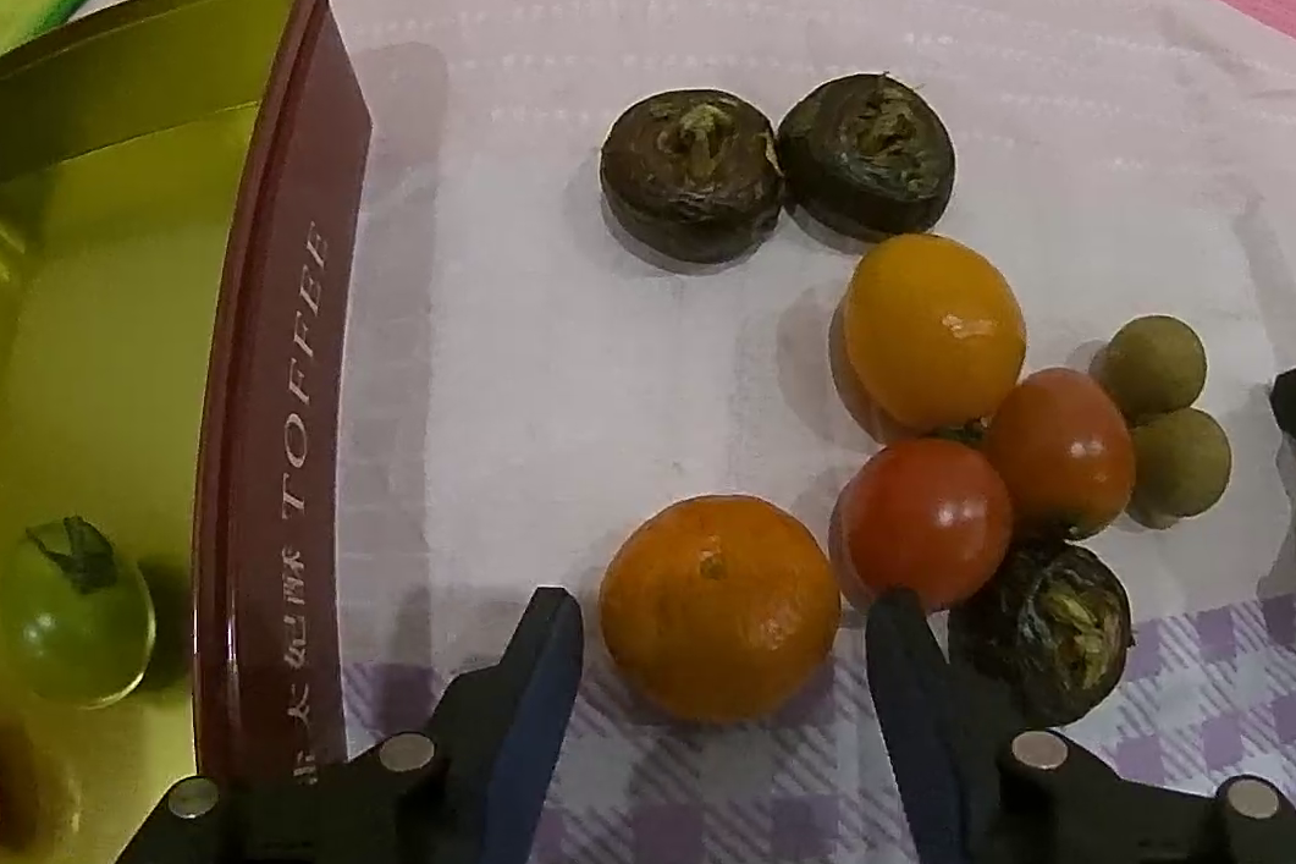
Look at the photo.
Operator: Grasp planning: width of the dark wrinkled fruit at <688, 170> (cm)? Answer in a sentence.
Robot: A gripper closing on the dark wrinkled fruit at <688, 170> needs an opening of about 3.6 centimeters.
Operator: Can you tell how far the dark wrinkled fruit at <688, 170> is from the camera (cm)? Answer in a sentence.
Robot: The depth of the dark wrinkled fruit at <688, 170> is 14.7 centimeters.
